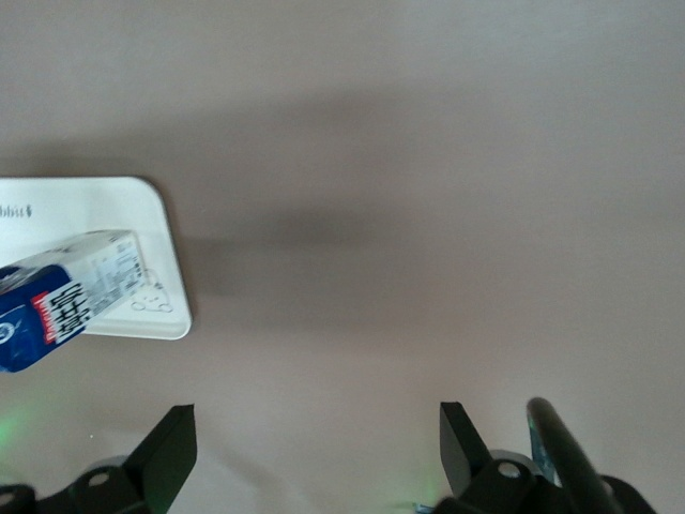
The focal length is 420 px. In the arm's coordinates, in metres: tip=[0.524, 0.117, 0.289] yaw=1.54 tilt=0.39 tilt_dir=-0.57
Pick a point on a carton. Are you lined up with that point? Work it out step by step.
Carton: at (65, 306)
Going straight down, the gripper lands at: (390, 195)
Error right in the image ≈ -0.301 m
Error up in the image ≈ -0.091 m
Image right, in the arm's axes = (cos(yaw), sin(yaw)) = (cos(1.54), sin(1.54)) = (0.031, 1.000)
Image up, in the arm's axes = (-sin(yaw), cos(yaw)) = (-1.000, 0.031)
Move = error right * image right + error up * image up = -0.301 * (0.031, 1.000) + (-0.091) * (-1.000, 0.031) = (0.082, -0.304) m
Target = tip + move = (0.524, 0.117) + (0.082, -0.304) = (0.606, -0.187) m
Distance to move = sqrt(0.082^2 + (-0.304)^2) = 0.315 m
Lined up (within 0.02 m)? 0.315 >= 0.02, so no
